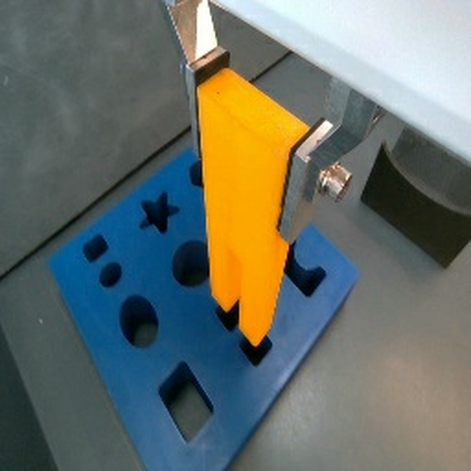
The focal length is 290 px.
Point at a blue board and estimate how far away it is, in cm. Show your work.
Pixel: (140, 273)
Opposite edges: (76, 239), (284, 385)
Size in the image = sqrt((284 - 76)^2 + (385 - 239)^2) = 254 px
Physical size: about 23.6 cm
Distance from the camera = focal length * physical size / size in the image = 290 * 23.6 / 254 = 26.9 cm
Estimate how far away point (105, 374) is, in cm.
24.2
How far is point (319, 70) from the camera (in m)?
0.532
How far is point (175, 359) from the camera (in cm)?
24.8
